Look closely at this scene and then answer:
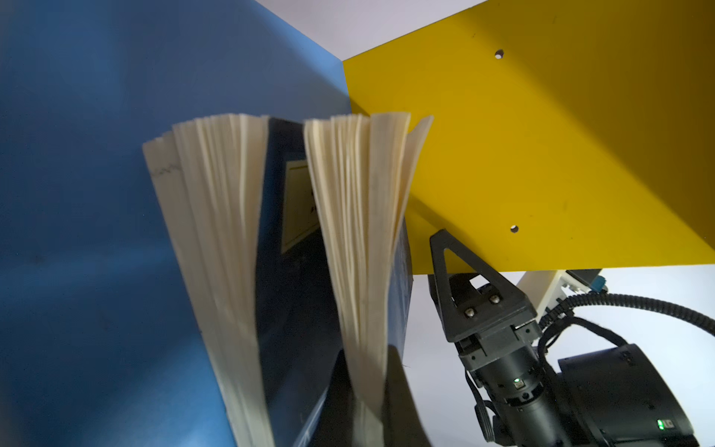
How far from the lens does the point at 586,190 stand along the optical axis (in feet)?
0.599

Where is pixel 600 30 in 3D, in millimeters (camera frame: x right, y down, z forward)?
(149, -111, 157)

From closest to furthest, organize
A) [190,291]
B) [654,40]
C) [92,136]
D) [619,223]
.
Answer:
[92,136]
[190,291]
[654,40]
[619,223]

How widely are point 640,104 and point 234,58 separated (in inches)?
9.32

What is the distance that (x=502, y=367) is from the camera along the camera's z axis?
206mm

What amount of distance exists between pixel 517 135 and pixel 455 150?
4.4 cm

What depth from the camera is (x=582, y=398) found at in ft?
0.641

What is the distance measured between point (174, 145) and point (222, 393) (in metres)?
0.082

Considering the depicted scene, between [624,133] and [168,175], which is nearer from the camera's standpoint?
[168,175]

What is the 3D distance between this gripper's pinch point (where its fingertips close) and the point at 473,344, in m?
0.140

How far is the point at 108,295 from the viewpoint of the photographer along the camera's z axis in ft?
0.214

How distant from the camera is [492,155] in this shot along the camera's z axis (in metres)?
0.196

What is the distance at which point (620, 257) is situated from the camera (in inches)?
7.34

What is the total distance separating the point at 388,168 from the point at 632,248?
0.227 meters

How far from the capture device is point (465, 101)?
0.627ft

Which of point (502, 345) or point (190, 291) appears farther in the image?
point (502, 345)

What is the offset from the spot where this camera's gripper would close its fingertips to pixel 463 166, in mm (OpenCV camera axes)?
(83, -91, 111)

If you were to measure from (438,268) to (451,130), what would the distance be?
0.336ft

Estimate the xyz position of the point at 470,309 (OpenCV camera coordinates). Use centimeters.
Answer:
(8.1, 6.3, 18.8)

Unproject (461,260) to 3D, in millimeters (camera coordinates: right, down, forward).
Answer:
(86, 33, 219)

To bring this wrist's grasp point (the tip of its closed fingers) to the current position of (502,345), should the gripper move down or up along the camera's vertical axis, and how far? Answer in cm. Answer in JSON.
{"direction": "down", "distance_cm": 3.6}

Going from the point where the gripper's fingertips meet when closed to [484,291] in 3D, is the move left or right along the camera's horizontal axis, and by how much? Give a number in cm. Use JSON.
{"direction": "right", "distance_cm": 9.6}

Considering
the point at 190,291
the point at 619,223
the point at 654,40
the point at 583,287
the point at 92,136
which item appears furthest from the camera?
the point at 583,287

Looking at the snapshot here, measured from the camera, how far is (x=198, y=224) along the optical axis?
0.220 ft

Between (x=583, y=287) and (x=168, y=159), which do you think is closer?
(x=168, y=159)

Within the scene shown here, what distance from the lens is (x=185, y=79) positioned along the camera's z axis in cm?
8.1
